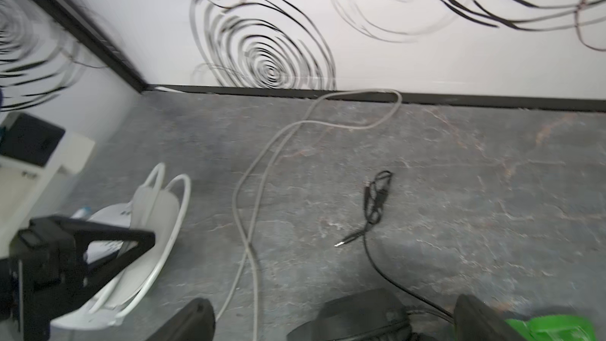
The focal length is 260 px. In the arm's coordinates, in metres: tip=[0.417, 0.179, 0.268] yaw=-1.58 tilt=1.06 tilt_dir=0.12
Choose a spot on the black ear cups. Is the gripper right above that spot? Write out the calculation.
Black ear cups: at (358, 331)
Going straight down, the gripper lands at: (372, 327)
Offset right in the image ≈ -0.012 m
Offset up in the image ≈ -0.002 m
Image right, in the arm's axes = (cos(yaw), sin(yaw)) = (cos(-1.58), sin(-1.58)) = (-0.009, -1.000)
Image up, in the arm's axes = (-sin(yaw), cos(yaw)) = (1.000, -0.009)
Move = offset right × image right + offset up × image up = -0.012 × (-0.009, -1.000) + (-0.002) × (1.000, -0.009) = (-0.002, 0.012) m
New position = tip + move = (0.417, 0.179) + (-0.002, 0.012) = (0.415, 0.191) m
Length of the move = √((-0.002)² + 0.012²) = 0.012 m
Lined up (within 0.02 m)? 0.012 < 0.02, so yes
